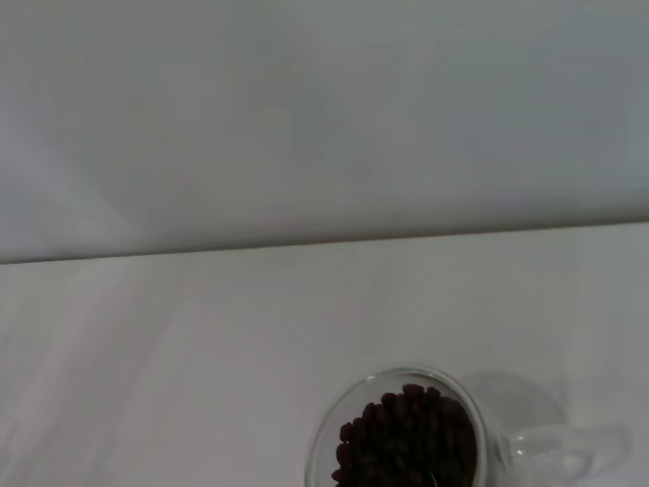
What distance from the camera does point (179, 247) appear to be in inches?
23.05

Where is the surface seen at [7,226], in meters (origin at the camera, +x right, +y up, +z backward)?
(-0.341, 0.019, -0.654)

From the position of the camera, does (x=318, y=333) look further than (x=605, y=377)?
Yes

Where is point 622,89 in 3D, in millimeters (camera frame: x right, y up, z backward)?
(143, 76, -305)

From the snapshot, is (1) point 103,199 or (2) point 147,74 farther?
(1) point 103,199

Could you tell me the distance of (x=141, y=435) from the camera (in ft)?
1.49

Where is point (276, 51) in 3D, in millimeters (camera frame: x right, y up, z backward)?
(-31, 108, -343)

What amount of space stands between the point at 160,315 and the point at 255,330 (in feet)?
0.37

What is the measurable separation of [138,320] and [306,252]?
0.17 m

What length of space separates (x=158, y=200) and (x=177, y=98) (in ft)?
0.47

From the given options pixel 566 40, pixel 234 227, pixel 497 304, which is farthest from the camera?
pixel 234 227

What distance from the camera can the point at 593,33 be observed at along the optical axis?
0.28m

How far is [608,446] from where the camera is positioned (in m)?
0.29

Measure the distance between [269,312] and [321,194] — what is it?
0.10 m

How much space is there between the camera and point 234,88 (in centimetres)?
37.7

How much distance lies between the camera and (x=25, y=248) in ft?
2.26

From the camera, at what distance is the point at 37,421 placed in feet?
1.74

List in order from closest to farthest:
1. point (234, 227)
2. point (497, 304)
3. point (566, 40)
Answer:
point (566, 40) → point (497, 304) → point (234, 227)

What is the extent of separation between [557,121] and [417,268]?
132 millimetres

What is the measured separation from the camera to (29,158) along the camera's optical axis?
0.52 meters

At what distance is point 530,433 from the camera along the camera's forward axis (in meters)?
0.31

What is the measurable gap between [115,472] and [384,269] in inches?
9.59

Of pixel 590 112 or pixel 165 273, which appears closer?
pixel 590 112
